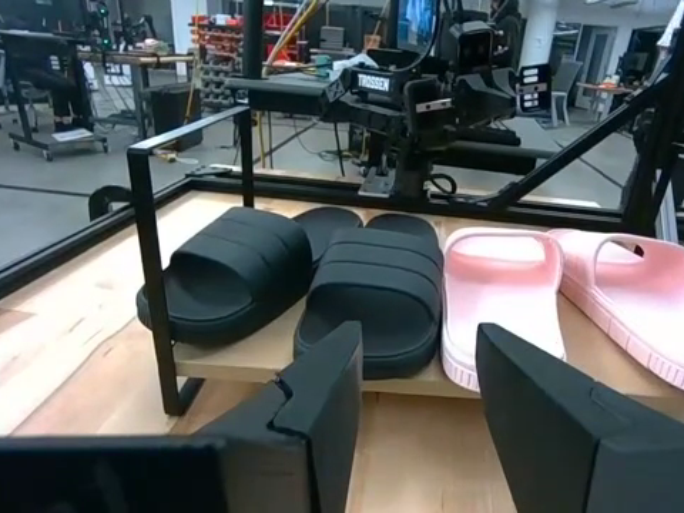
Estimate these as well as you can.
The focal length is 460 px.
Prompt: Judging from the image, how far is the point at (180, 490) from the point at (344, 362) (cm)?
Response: approx. 4.7 centimeters

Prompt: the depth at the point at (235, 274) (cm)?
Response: approx. 33.7 centimeters

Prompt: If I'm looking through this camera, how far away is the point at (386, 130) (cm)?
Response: approx. 70.2 centimeters

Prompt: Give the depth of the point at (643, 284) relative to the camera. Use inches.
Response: approx. 15.4 inches

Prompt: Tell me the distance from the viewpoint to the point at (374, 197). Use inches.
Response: approx. 30.9 inches

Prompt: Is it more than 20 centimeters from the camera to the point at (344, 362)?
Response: no

